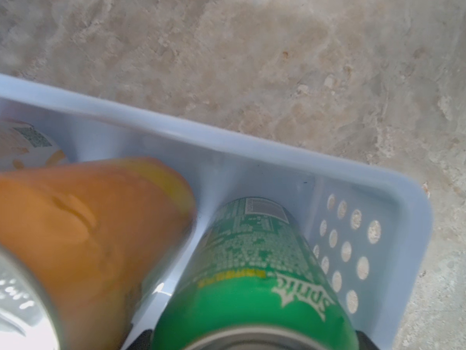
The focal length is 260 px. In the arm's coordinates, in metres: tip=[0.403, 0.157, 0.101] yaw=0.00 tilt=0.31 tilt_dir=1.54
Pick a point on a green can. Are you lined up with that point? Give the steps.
Green can: pixel (255, 344)
Spot straight below the gripper: (250, 251)
Offset right in the image ≈ 0.001 m
Offset up in the image ≈ 0.021 m, ignoring height (the point only appears below the landing spot because of the viewpoint)
Image right, in the arm's axes = (cos(yaw), sin(yaw)) = (cos(0.00), sin(0.00)) = (1.000, 0.000)
Image up, in the arm's axes = (-sin(yaw), cos(yaw)) = (0.000, 1.000)
Move = offset right × image right + offset up × image up = 0.001 × (1.000, 0.000) + 0.021 × (0.000, 1.000) = (0.001, 0.021) m
Goal = tip + move = (0.403, 0.157) + (0.001, 0.021) = (0.404, 0.178) m
Length of the move = √(0.001² + 0.021²) = 0.021 m
Lined up (within 0.02 m)? 0.021 ≥ 0.02, so no
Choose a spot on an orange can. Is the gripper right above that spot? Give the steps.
Orange can: pixel (90, 222)
Spot straight below the gripper: (250, 251)
Offset right in the image ≈ -0.048 m
Offset up in the image ≈ 0.044 m
Image right, in the arm's axes = (cos(yaw), sin(yaw)) = (cos(0.00), sin(0.00)) = (1.000, 0.000)
Image up, in the arm's axes = (-sin(yaw), cos(yaw)) = (0.000, 1.000)
Move = offset right × image right + offset up × image up = -0.048 × (1.000, 0.000) + 0.044 × (0.000, 1.000) = (-0.048, 0.044) m
Goal = tip + move = (0.403, 0.157) + (-0.048, 0.044) = (0.355, 0.201) m
Length of the move = √((-0.048)² + 0.044²) = 0.065 m
Lined up (within 0.02 m)? 0.065 ≥ 0.02, so no
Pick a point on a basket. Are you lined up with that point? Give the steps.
Basket: pixel (350, 223)
Spot straight below the gripper: (250, 251)
Offset right in the image ≈ 0.047 m
Offset up in the image ≈ 0.033 m
Image right, in the arm's axes = (cos(yaw), sin(yaw)) = (cos(0.00), sin(0.00)) = (1.000, 0.000)
Image up, in the arm's axes = (-sin(yaw), cos(yaw)) = (0.000, 1.000)
Move = offset right × image right + offset up × image up = 0.047 × (1.000, 0.000) + 0.033 × (0.000, 1.000) = (0.047, 0.033) m
Goal = tip + move = (0.403, 0.157) + (0.047, 0.033) = (0.450, 0.190) m
Length of the move = √(0.047² + 0.033²) = 0.057 m
Lined up (within 0.02 m)? 0.057 ≥ 0.02, so no
